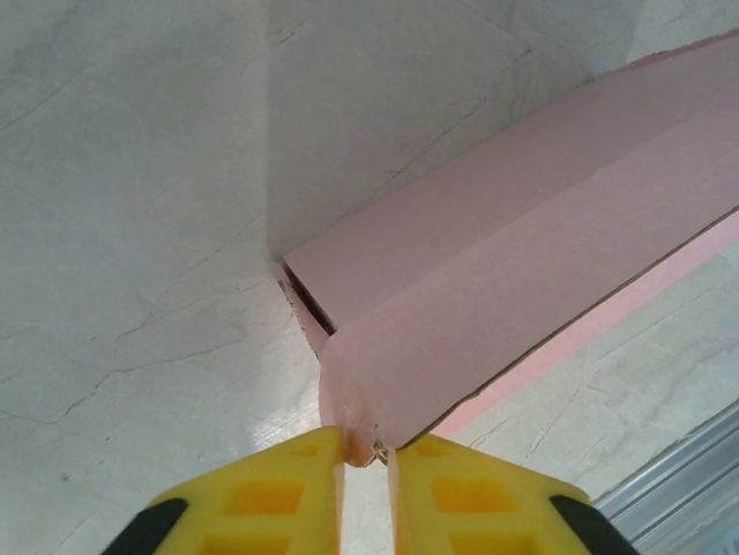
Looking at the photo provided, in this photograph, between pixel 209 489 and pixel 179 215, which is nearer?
pixel 209 489

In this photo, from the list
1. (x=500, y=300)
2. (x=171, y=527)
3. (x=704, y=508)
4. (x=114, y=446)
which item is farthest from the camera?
(x=704, y=508)

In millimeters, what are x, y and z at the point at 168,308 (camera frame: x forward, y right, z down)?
(210, -90, 14)

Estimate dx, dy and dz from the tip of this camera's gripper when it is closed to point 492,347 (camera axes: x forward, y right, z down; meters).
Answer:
(0.002, 0.026, -0.021)

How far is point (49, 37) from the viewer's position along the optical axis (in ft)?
0.592

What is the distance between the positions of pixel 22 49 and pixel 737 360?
0.446 metres

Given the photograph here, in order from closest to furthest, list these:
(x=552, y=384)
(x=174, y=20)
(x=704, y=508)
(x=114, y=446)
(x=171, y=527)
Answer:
(x=171, y=527) → (x=174, y=20) → (x=114, y=446) → (x=552, y=384) → (x=704, y=508)

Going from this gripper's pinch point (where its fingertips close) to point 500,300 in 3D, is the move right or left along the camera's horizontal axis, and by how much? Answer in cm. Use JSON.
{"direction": "right", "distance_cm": 3.0}

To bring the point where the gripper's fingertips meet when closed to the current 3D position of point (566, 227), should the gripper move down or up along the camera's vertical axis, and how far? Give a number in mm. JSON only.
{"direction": "up", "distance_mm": 48}

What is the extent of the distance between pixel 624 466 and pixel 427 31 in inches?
11.75

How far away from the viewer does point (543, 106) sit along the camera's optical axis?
24.2 cm

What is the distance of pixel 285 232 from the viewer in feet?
0.716

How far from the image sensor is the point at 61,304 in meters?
0.198

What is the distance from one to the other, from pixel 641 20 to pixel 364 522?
1.055 ft

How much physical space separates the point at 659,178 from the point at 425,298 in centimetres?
7.0

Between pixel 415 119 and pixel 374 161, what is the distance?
0.097 feet

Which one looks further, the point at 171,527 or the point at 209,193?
the point at 209,193

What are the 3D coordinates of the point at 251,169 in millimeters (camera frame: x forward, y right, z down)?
(209, -52, -51)

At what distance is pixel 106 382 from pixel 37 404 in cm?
3.0

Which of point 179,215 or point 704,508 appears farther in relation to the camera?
point 704,508

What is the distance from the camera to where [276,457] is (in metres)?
0.076

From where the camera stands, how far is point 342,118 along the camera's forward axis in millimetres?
216

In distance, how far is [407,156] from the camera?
0.228 m

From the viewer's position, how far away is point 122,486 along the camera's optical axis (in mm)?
218

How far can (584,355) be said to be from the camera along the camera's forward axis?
27.8cm

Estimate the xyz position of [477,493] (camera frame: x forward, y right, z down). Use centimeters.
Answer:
(7.1, 1.8, 3.4)

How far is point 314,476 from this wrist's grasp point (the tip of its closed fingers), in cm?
2.5
